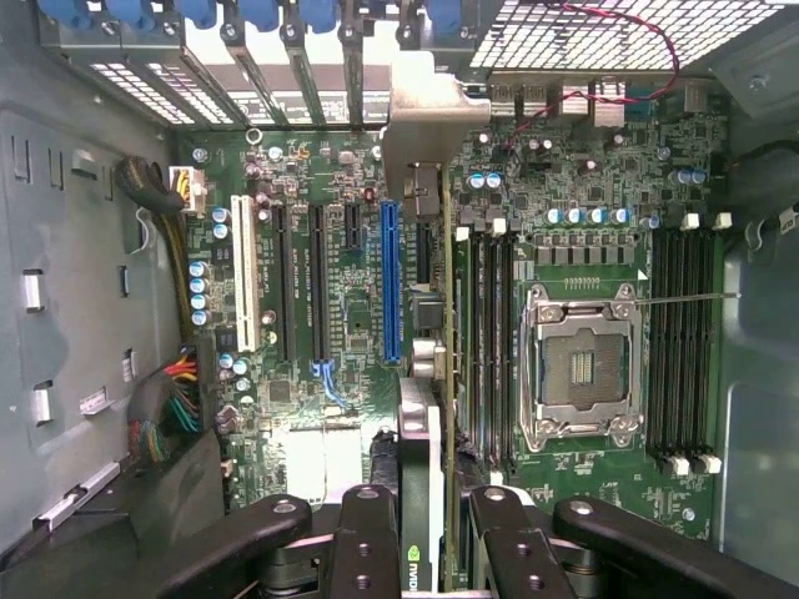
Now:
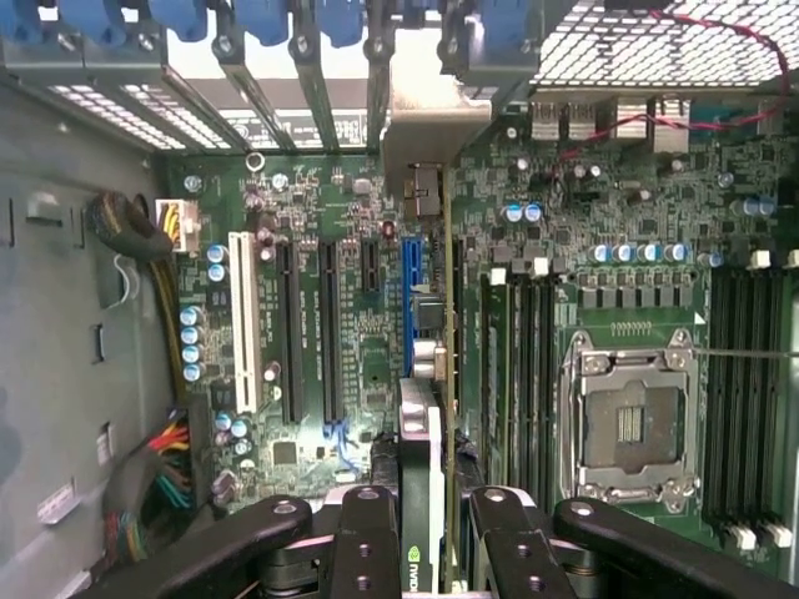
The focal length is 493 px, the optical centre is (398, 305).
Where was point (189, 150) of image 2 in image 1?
[197, 125]
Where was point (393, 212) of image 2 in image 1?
[373, 180]
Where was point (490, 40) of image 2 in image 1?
[436, 27]
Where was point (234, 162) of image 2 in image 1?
[235, 137]
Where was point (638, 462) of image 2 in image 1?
[589, 400]
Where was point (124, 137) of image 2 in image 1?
[144, 112]
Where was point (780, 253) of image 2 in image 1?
[709, 216]
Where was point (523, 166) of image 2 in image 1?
[485, 140]
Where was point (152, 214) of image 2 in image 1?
[166, 179]
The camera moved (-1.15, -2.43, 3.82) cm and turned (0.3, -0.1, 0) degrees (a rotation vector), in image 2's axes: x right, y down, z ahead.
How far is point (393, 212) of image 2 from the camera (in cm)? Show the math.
Same point in image 1: (373, 180)
Lens distortion: small
With the camera's turn undone = (373, 180) rotated by (-0.3, 0.1, 0) degrees = (374, 183)
Disparity in y = 183 − 212 = -29 px
Pixels from centre = 183 − 305 = -122 px
Depth = (focal length × move down − pixels from centre × move ahead) ÷ disparity = (493 × (-2.43) − (-122) × 3.82) ÷ (-29) = (-1197.99 − (-466.04)) ÷ (-29) = -731.95 ÷ (-29) = 25.2 cm
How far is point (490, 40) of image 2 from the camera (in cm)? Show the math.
Same point in image 1: (436, 27)
Lens distortion: small
With the camera's turn undone = (436, 27) rotated by (-0.3, 0.1, 0) degrees = (437, 30)
Disparity in x = 437 − 490 = -53 px
Pixels from centre = 437 − 398 = 39 px
Depth = (focal length × move right − pixels from centre × move ahead) ÷ disparity = (493 × (-1.15) − 39 × 3.82) ÷ (-53) = (-566.95 − 148.98) ÷ (-53) = -715.93 ÷ (-53) = 13.5 cm
